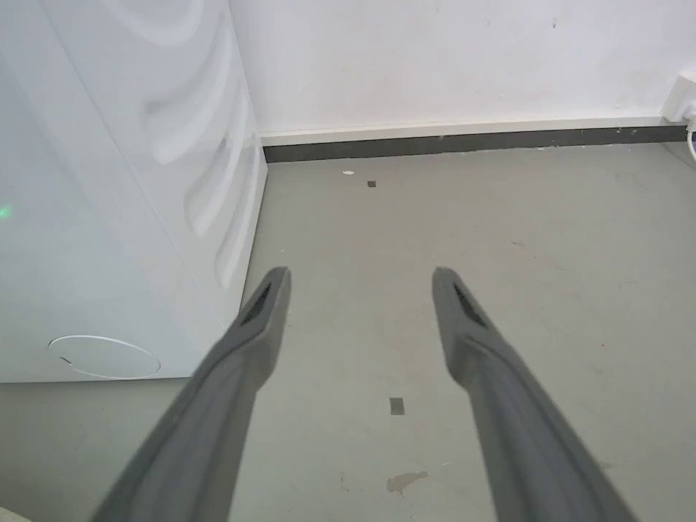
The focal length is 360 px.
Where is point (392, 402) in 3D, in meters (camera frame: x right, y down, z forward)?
(0.056, 0.178, 0.450)

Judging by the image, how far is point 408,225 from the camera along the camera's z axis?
65.3 centimetres

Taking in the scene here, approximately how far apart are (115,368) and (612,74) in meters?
0.979

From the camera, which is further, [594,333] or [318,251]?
[318,251]

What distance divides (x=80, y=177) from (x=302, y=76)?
53.2 centimetres

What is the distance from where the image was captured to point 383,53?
636 millimetres

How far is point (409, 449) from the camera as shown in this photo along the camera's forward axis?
0.412m

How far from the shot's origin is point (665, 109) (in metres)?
0.735

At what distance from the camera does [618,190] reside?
685 millimetres

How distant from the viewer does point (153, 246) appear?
305mm

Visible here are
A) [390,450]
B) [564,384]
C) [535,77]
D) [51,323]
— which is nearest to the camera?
[51,323]

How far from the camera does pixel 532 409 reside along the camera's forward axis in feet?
0.224

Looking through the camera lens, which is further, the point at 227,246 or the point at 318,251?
the point at 318,251

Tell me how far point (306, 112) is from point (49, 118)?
562mm

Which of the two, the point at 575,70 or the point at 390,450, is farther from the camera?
the point at 575,70

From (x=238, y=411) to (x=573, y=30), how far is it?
82.8cm

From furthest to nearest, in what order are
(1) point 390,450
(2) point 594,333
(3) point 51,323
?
1. (2) point 594,333
2. (1) point 390,450
3. (3) point 51,323

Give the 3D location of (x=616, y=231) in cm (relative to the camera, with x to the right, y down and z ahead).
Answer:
(47.6, -5.2, 61.5)

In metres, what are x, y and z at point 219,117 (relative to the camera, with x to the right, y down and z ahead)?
(-0.179, -0.199, 0.494)

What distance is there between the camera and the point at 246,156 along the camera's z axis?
0.621 meters

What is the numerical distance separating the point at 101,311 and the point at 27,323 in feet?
0.282

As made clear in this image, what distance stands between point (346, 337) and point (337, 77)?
0.480 meters

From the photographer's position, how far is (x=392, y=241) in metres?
0.630
